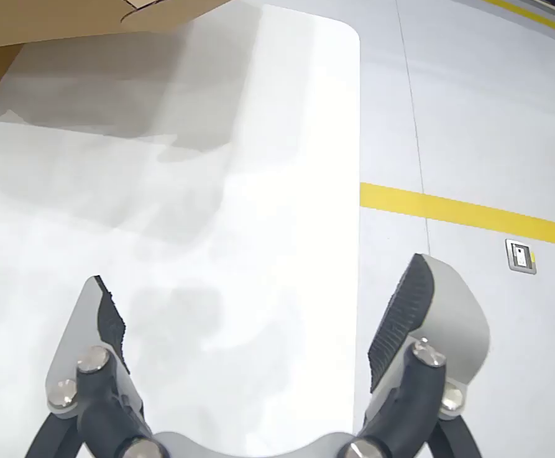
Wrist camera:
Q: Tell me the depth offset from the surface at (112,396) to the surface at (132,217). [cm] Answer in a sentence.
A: The depth of the surface at (132,217) exceeds that of the surface at (112,396) by 18.0 centimeters.
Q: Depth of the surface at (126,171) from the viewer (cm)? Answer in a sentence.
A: The surface at (126,171) has a depth from the camera of 26.4 centimeters.
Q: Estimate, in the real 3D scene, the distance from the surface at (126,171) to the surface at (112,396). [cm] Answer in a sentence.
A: Between the surface at (126,171) and the surface at (112,396), the distance is 23.5 centimeters.
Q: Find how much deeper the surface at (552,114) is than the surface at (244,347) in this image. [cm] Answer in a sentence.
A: The surface at (552,114) is more remote from the camera than the surface at (244,347) by 103.5 centimeters.
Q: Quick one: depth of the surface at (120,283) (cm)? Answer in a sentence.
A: Measured from the camera, the surface at (120,283) is 22.7 centimeters away.
